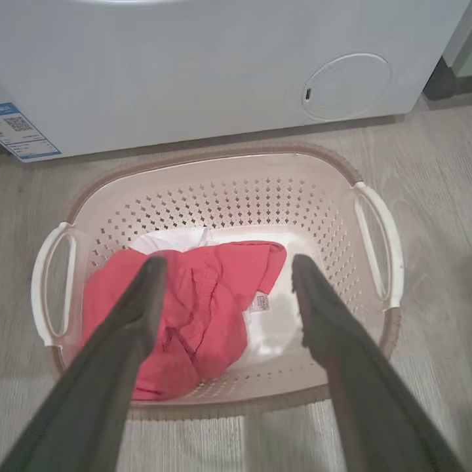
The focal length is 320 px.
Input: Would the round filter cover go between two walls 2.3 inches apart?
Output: no
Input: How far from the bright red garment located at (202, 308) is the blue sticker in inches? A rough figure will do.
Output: 14 inches
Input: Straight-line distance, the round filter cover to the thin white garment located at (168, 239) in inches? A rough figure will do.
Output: 12 inches
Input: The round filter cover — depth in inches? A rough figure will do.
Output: 16 inches
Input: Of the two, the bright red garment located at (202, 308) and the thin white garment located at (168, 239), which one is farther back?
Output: the thin white garment
